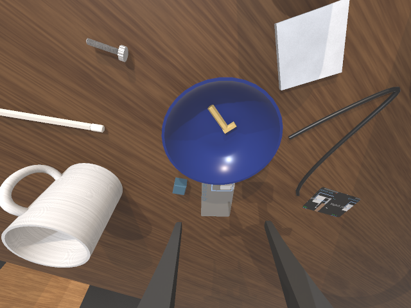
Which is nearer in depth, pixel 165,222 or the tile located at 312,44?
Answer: The tile located at 312,44.
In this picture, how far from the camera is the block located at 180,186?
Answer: 0.268 m.
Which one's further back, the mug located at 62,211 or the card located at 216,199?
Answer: The card.
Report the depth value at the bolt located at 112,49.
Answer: 0.177 m.
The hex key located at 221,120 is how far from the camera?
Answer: 0.218 m.
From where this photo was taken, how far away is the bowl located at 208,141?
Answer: 0.242 m.
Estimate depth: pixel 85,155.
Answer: 0.257 m.
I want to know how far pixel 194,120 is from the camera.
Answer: 0.225 m.
